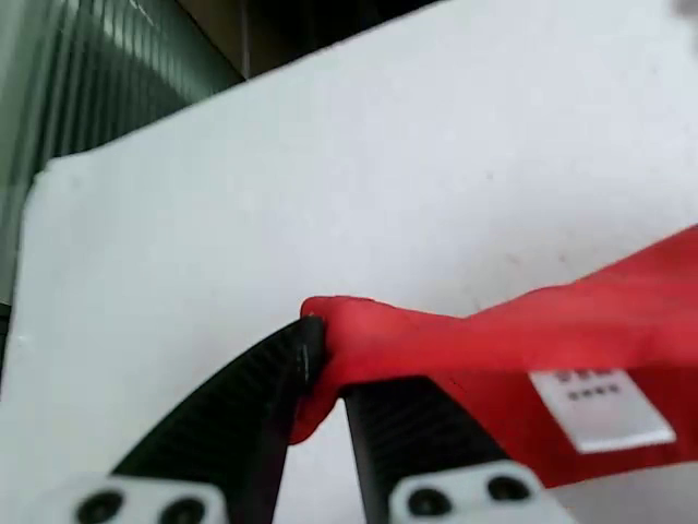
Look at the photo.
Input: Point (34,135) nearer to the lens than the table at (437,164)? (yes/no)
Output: No
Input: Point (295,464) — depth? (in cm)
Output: 36.3 cm or so.
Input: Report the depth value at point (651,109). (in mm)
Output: Estimated at 367 mm.
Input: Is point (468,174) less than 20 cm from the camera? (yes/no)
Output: No
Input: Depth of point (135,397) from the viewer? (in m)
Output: Roughly 0.441 m from the viewpoint.
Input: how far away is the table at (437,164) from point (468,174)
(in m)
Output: Looks like 0.029 m.
